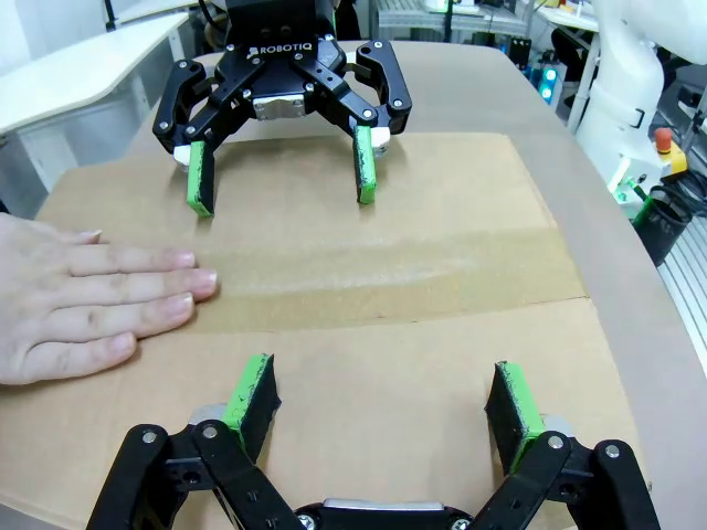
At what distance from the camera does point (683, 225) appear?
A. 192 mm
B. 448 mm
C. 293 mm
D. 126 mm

B. 448 mm

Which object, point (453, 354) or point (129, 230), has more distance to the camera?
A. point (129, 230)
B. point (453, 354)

A. point (129, 230)

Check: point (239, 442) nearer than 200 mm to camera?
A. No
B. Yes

B. Yes

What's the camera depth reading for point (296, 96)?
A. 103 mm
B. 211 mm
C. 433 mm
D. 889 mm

B. 211 mm

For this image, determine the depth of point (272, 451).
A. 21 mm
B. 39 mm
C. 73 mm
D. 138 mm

D. 138 mm

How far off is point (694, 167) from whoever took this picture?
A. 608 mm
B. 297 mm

A. 608 mm

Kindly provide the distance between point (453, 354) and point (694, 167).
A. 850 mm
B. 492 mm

A. 850 mm

